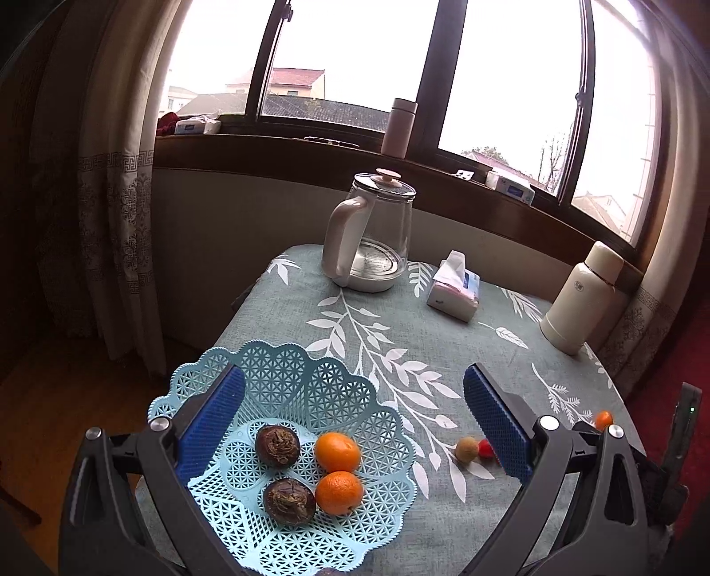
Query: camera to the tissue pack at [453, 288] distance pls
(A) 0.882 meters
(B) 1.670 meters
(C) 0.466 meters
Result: C
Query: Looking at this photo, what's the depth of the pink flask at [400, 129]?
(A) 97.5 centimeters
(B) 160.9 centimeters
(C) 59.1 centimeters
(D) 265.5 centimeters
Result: C
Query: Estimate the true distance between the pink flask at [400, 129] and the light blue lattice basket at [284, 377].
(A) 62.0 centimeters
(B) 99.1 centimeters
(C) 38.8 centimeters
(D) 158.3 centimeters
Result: A
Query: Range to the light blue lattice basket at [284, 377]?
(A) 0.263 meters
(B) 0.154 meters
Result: A
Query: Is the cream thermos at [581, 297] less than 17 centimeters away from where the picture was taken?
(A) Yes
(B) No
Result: B
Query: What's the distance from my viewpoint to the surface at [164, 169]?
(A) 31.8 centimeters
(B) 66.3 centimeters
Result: B
